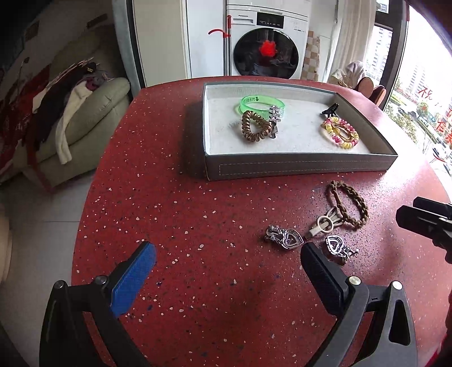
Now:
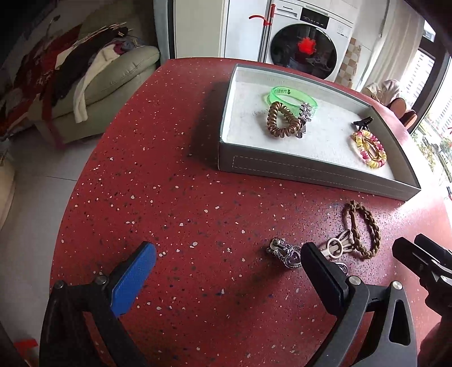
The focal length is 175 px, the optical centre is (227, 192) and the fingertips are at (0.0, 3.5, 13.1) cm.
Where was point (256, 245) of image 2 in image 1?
[254, 236]
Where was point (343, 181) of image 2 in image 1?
[321, 166]
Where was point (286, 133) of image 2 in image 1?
[261, 137]
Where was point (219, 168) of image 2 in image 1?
[208, 178]
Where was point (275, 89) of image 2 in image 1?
[244, 99]
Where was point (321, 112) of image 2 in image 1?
[289, 110]
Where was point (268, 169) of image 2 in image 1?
[251, 170]
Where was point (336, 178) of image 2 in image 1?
[314, 164]
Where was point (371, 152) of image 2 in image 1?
[343, 135]
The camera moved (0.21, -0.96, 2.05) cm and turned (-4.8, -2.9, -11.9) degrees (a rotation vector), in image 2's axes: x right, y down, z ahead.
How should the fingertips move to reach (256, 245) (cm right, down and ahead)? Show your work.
In image 1: (254, 236)
Lens distortion: small
Corrected for the turn = (254, 236) rotated by (4.8, 2.9, 11.9) degrees = (254, 227)
Disparity in y = 227 - 245 = -18 px
Pixels from centre = 227 - 192 = 35 px
Depth = (focal length × move down - pixels from centre × move ahead) / disparity = (175 × (-0.96) - 35 × 2.05) / (-18) = (-168 - 71.75) / (-18) = -239.75 / (-18) = 13.3 cm
Right of the camera ≈ 2.2 cm
Down from the camera ≈ 4.2 cm
From the fingertips = (right, down, depth) - fingertips = (2.2, 4.2, 13.3) - (0.0, 3.5, 13.1) = (2.2, 0.7, 0.2) cm
Would the fingertips close on that exact spot? maybe
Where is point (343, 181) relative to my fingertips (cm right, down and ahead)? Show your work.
In image 1: (321, 166)
Lens distortion: too large to triangulate
Estimated depth ≈ 14.4 cm
Right of the camera ≈ 11.4 cm
Down from the camera ≈ -1.1 cm
From the fingertips = (right, down, depth) - fingertips = (11.4, -1.1, 14.4) - (0.0, 3.5, 13.1) = (11.4, -4.6, 1.3) cm
Would the fingertips close on that exact spot? no
